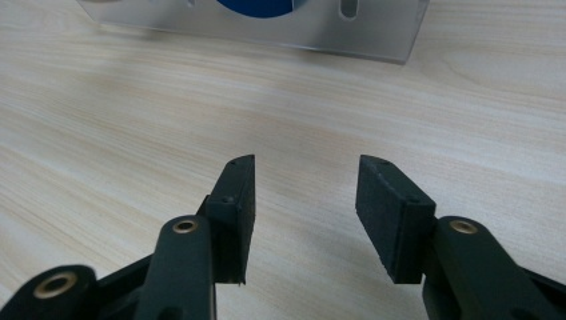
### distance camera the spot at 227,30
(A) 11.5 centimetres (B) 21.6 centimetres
(B) 21.6 centimetres

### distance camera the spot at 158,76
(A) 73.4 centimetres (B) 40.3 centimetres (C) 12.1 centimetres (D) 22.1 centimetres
(D) 22.1 centimetres

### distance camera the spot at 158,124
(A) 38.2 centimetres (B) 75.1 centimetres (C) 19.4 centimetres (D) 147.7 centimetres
(C) 19.4 centimetres

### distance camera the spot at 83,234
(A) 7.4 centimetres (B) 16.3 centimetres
(B) 16.3 centimetres

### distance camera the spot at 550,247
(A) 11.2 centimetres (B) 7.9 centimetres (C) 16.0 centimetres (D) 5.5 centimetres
(A) 11.2 centimetres

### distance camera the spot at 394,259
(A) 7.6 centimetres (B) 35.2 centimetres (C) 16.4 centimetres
(A) 7.6 centimetres

